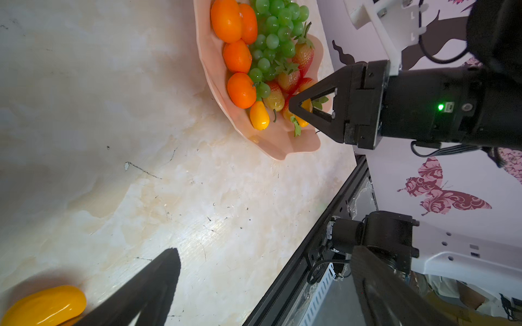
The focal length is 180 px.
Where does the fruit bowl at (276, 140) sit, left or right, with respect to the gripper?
right
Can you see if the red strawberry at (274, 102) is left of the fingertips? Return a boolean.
false
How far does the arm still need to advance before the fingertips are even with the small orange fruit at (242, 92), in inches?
roughly 7.0 in
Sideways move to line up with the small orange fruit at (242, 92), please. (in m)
left 0.026 m
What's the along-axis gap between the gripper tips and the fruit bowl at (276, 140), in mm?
roughly 186 mm
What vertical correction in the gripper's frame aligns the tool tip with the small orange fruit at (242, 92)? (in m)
up 0.052 m
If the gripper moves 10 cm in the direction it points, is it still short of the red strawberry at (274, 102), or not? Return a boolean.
true
